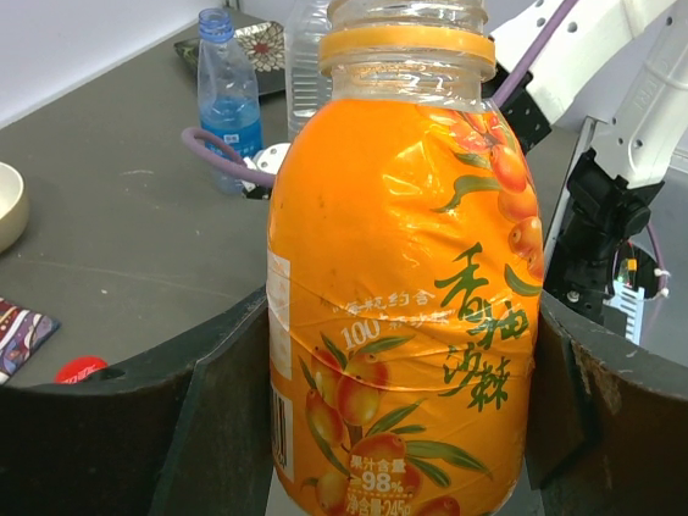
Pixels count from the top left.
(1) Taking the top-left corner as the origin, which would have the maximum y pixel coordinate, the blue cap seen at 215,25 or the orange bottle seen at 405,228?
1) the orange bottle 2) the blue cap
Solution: 1
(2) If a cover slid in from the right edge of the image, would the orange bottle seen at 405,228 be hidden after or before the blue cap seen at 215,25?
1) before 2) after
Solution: 1
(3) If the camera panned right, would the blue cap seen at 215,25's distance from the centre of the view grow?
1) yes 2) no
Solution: 1
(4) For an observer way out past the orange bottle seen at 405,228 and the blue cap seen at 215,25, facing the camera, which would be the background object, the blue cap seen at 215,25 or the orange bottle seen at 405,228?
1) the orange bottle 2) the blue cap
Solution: 1
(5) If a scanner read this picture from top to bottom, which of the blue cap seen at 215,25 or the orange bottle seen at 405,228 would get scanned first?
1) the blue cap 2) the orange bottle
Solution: 1
